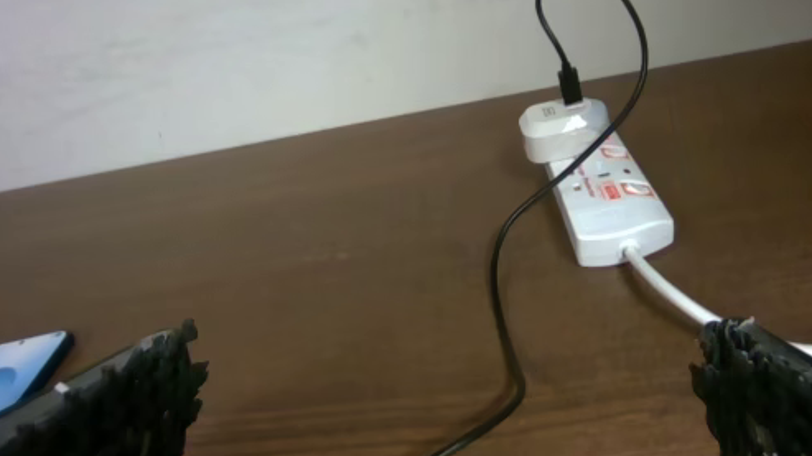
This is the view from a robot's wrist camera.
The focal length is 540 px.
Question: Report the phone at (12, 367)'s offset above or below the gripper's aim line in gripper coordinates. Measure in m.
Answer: down by 0.205

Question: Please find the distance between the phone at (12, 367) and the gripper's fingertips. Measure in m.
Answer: 0.415

